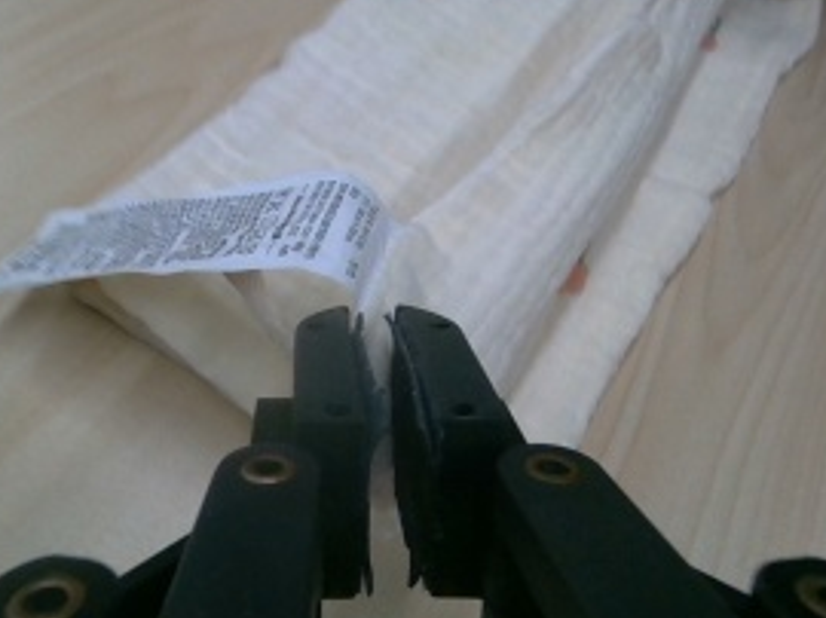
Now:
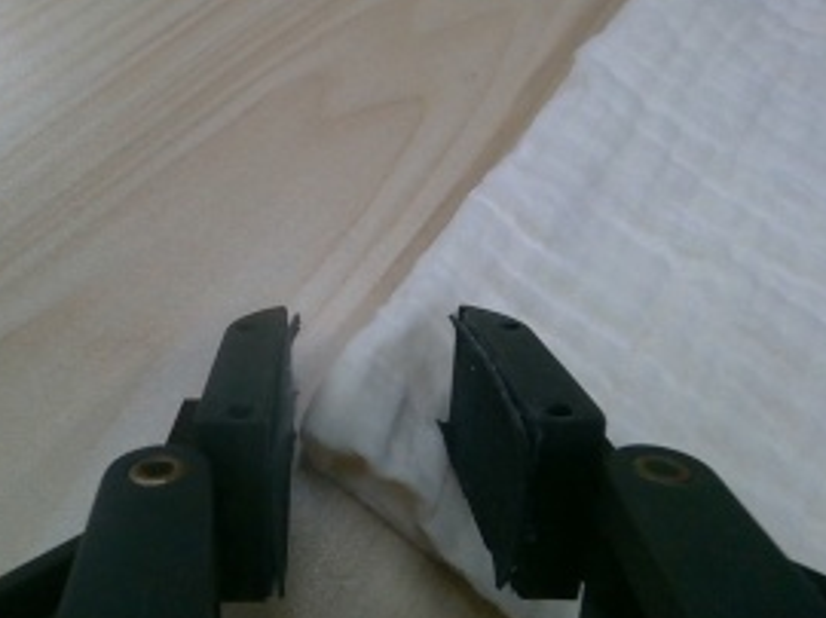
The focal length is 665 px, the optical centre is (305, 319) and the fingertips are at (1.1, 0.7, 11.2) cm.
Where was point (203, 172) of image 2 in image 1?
[13, 138]
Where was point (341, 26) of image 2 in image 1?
[133, 41]
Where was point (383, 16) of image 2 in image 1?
[168, 35]
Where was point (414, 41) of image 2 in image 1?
[189, 51]
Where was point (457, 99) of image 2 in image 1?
[213, 89]
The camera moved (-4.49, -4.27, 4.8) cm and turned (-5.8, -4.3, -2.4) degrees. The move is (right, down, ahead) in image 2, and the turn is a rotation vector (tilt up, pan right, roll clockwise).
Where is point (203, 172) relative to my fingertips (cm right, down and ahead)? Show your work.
Match in image 1: (13, 138)
Lens distortion: small
Without the rotation = (13, 138) rotated by (5.8, 4.3, 2.4) degrees = (71, 59)
Shift in x = 71 - 203 = -132 px
Pixels from centre = 71 - 305 = -234 px
Depth = (focal length * move right - pixels from centre * move ahead) / shift = (665 * (-4.49) - (-234) * 4.8) / (-132) = (-2985.85 - (-1123.2)) / (-132) = -1862.65 / (-132) = 14.1 cm
Right of the camera = (x - centre x) * depth / focal length = (203 - 305) * 14.1 / 665 = -2.2 cm
Down from the camera = (y - centre y) * depth / focal length = (172 - 319) * 14.1 / 665 = -3.1 cm
Offset = (right, down, depth) - fingertips = (-2.2, -3.1, 14.1) - (1.1, 0.7, 11.2) = (-3.3, -3.8, 2.9) cm
Between the fingers? no
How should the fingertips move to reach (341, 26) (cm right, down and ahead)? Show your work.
Match in image 1: (133, 41)
Lens distortion: small
Without the rotation = (133, 41) rotated by (5.8, 4.3, 2.4) degrees = (192, -43)
Shift in x = 192 - 341 = -149 px
Pixels from centre = 192 - 305 = -113 px
Depth = (focal length * move right - pixels from centre * move ahead) / shift = (665 * (-4.49) - (-113) * 4.8) / (-149) = (-2985.85 - (-542.4)) / (-149) = -2443.45 / (-149) = 16.4 cm
Right of the camera = (x - centre x) * depth / focal length = (341 - 305) * 16.4 / 665 = 0.9 cm
Down from the camera = (y - centre y) * depth / focal length = (26 - 319) * 16.4 / 665 = -7.2 cm
Offset = (right, down, depth) - fingertips = (0.9, -7.2, 16.4) - (1.1, 0.7, 11.2) = (-0.2, -7.9, 5.2) cm
Between the fingers? no
